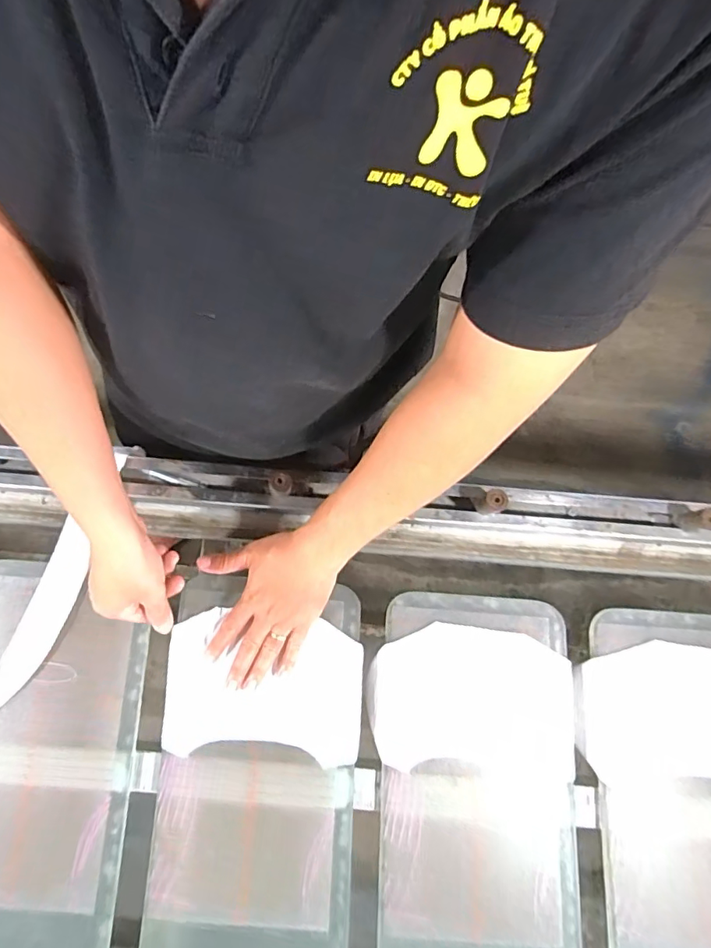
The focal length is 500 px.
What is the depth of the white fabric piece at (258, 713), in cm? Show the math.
Endpoints: (165, 688), (363, 688)
Physical size ≈ 21.2 cm
Apparent size = 363 − 165 = 198 px
Depth = focal length × physical size ÷ apparent size = 500 × 21.2 ÷ 198 = 53.5 cm
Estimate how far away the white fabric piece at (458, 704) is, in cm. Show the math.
Endpoints: (367, 704), (574, 704)
Physical size ≈ 22.1 cm
Apparent size = 574 − 367 = 207 px
Depth = focal length × physical size ÷ apparent size = 500 × 22.1 ÷ 207 = 53.4 cm
